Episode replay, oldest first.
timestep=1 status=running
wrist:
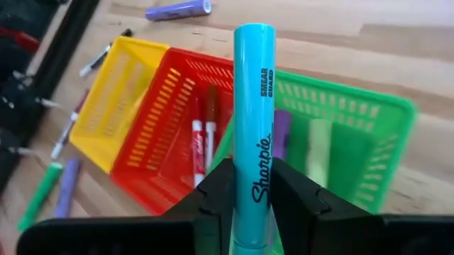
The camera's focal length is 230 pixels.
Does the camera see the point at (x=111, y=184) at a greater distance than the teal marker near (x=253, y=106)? yes
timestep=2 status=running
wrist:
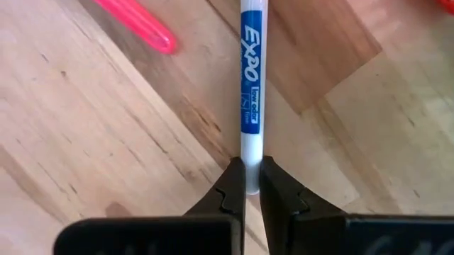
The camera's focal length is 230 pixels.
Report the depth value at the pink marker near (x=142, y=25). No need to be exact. 87 millimeters
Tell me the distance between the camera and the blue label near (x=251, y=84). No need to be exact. 85 millimeters
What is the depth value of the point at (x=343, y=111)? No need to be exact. 89 millimeters
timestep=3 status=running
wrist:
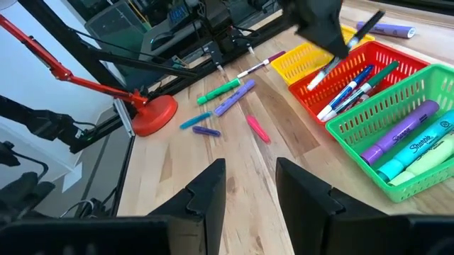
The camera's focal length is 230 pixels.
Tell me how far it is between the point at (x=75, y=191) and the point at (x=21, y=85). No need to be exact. 1296 millimeters
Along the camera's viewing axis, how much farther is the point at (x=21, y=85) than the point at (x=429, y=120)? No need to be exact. 2177 millimeters
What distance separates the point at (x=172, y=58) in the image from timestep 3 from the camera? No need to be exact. 997 millimeters
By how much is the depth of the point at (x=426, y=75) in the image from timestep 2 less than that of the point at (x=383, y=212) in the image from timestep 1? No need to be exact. 92 millimeters
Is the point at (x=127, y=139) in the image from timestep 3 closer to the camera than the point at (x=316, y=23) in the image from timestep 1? no
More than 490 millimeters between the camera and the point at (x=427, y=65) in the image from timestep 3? no
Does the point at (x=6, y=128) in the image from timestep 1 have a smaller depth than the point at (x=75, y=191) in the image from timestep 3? yes
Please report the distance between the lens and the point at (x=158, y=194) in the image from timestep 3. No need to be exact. 442 millimeters
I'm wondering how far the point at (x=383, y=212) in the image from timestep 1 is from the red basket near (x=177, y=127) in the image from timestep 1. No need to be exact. 220 millimeters
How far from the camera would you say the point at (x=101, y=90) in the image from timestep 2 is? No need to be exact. 99 millimeters
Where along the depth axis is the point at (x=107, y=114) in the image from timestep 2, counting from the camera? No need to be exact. 101 millimeters
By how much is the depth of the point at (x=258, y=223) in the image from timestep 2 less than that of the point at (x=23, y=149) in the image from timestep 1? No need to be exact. 349 millimeters
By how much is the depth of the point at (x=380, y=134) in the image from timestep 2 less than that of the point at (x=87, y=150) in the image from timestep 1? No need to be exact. 184 millimeters
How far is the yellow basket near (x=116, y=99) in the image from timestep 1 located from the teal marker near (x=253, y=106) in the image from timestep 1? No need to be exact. 292 millimeters
